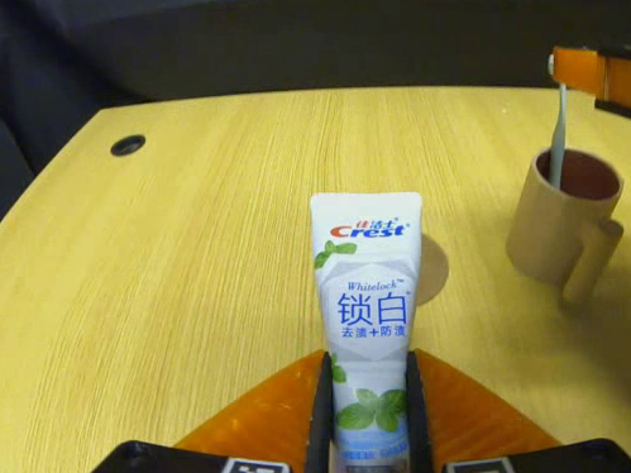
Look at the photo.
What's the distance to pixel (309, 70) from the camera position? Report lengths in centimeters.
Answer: 54.7 centimeters
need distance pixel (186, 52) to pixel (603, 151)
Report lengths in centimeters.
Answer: 60.8 centimeters
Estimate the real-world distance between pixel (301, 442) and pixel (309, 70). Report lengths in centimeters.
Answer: 56.5 centimeters
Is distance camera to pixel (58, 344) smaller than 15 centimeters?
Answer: no
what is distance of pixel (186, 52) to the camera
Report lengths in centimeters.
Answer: 52.4 centimeters
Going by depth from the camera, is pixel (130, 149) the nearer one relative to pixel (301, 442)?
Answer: no
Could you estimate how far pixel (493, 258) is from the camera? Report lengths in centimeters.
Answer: 32.0 centimeters
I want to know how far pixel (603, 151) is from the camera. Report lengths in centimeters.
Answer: 41.1 centimeters
